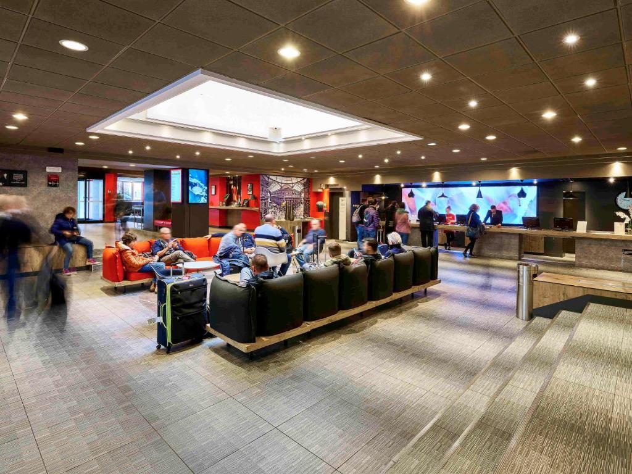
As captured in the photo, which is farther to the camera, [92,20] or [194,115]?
[194,115]

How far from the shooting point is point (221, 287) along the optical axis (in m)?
4.09

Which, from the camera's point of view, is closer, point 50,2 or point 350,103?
point 50,2

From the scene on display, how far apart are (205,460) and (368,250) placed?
148 inches

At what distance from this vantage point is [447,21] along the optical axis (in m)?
2.81

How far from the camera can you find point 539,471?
1.81m

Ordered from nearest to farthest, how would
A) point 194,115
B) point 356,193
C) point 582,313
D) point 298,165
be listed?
point 582,313 → point 194,115 → point 298,165 → point 356,193

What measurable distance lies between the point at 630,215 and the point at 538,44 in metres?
9.15

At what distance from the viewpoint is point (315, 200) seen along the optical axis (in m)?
18.1

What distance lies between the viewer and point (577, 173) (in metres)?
10.5

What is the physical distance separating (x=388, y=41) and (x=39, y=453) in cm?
420

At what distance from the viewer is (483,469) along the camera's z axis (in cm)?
211

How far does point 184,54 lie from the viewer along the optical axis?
137 inches

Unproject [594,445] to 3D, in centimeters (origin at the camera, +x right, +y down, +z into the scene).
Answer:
(158, 118, 202)

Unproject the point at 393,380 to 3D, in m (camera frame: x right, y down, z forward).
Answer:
(0.77, 1.42, 3.53)

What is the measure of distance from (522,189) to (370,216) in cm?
627

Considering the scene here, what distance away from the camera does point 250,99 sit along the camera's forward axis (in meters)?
9.59

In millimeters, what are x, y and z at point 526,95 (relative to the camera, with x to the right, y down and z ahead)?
(2758, -1851, 4676)

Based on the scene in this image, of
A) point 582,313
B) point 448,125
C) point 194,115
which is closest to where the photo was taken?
point 582,313

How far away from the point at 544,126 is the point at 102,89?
23.2 ft

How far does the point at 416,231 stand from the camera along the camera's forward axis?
14.1 metres

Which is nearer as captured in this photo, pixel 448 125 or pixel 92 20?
pixel 92 20

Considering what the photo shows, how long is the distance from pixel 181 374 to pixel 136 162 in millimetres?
9849
